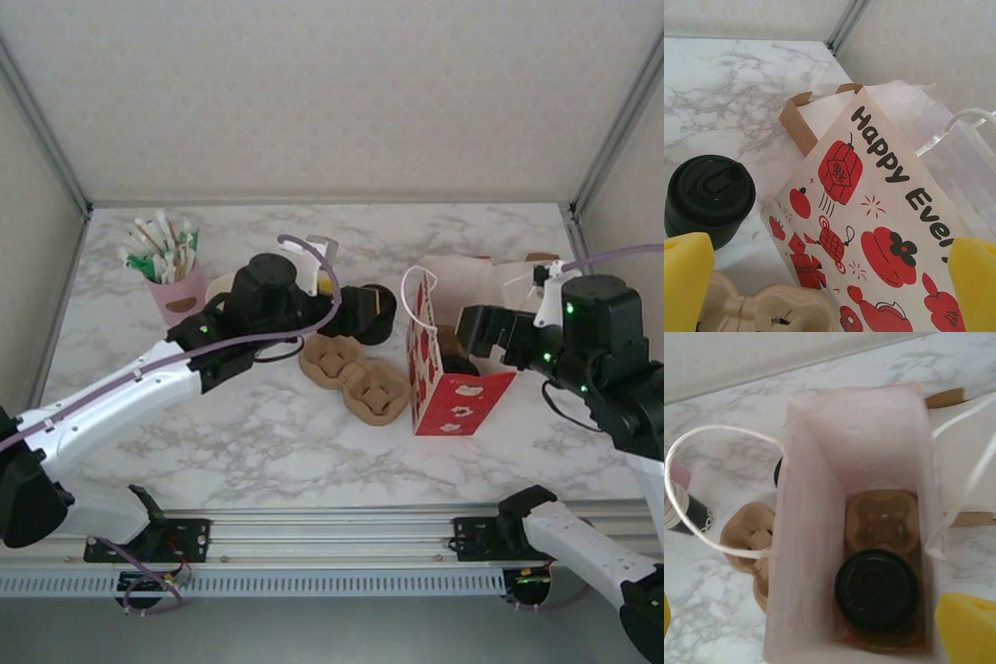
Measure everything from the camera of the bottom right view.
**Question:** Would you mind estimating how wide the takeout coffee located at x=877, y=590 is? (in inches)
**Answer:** 3.5 in.

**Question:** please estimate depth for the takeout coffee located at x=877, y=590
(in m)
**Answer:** 0.277 m.

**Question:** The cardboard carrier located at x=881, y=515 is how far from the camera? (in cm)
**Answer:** 44.1 cm.

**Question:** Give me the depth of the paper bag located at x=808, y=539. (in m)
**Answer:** 0.272 m.

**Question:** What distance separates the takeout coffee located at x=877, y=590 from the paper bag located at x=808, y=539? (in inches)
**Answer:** 3.5 in.

